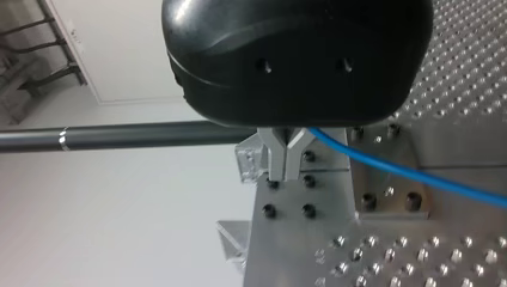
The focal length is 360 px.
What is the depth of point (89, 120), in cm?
168.5
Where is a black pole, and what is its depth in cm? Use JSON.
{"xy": [138, 135], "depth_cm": 43.4}
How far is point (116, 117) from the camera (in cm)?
166.8
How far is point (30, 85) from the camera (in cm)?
183.9
